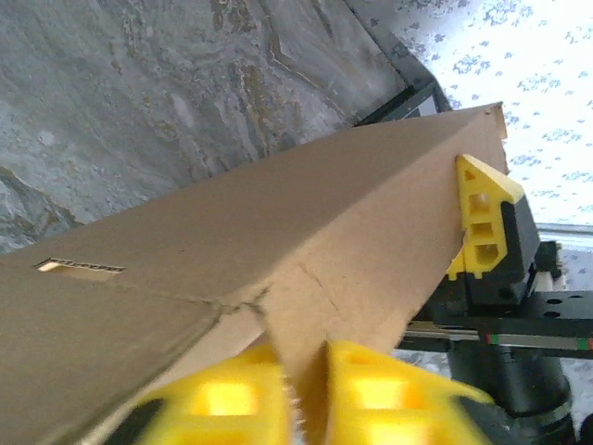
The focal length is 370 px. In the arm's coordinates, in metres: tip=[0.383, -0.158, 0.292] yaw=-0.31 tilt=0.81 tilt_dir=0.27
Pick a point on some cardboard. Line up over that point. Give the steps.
Cardboard: at (324, 240)
Going straight down, the gripper lands at: (306, 359)
Offset right in the picture ≈ 0.008 m
Offset up in the picture ≈ 0.030 m
Picture right, in the arm's axes = (cos(yaw), sin(yaw)) = (cos(-0.31), sin(-0.31)) = (0.952, -0.305)
Picture up, in the arm's axes = (-sin(yaw), cos(yaw)) = (0.305, 0.952)
Move = offset right × picture right + offset up × picture up = 0.008 × (0.952, -0.305) + 0.030 × (0.305, 0.952) = (0.017, 0.026) m
Goal = tip + move = (0.383, -0.158) + (0.017, 0.026) = (0.400, -0.132) m
Distance to move = √(0.017² + 0.026²) = 0.031 m
Already lined up (within 0.02 m)? 0.031 ≥ 0.02, so no
